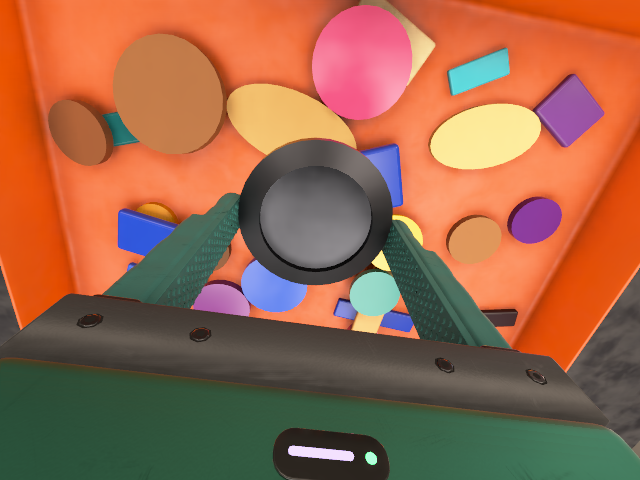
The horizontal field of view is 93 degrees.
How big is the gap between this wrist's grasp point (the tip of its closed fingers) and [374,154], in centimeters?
16.2

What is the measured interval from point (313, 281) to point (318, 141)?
0.10 m

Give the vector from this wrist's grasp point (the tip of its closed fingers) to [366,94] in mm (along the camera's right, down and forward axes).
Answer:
(51, -138, 104)

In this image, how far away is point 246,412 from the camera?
54 millimetres

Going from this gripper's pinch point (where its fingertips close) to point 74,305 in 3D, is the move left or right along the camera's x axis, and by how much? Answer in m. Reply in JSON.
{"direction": "left", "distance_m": 0.053}

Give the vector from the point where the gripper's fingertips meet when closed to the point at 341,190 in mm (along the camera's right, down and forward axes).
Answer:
(17, -19, -19)

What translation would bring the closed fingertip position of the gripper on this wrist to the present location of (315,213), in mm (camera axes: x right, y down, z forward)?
(1, -5, -13)

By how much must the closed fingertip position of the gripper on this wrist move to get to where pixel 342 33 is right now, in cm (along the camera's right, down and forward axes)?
(2.5, -18.3, 7.8)

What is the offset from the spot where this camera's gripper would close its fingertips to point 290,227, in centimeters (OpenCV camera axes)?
(-1.6, 0.3, -0.9)

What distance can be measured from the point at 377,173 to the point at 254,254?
0.10 meters

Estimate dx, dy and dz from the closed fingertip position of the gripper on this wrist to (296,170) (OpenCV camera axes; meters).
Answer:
(-0.010, -0.030, -0.025)

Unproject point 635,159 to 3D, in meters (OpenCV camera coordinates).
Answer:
(0.348, -0.089, 0.335)

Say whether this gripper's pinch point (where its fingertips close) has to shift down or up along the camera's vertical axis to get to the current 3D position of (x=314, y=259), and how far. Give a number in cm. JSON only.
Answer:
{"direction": "down", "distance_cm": 2.5}

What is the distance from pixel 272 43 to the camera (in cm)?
30.7

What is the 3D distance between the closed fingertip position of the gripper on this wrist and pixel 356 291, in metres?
0.22

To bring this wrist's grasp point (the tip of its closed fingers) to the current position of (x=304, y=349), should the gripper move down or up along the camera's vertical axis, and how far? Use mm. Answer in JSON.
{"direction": "down", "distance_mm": 37}

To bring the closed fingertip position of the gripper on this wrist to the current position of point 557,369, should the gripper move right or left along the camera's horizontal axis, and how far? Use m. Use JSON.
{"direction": "right", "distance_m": 0.066}

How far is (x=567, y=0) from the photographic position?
253mm

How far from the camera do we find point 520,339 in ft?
1.50

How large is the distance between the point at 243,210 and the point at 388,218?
0.09 metres
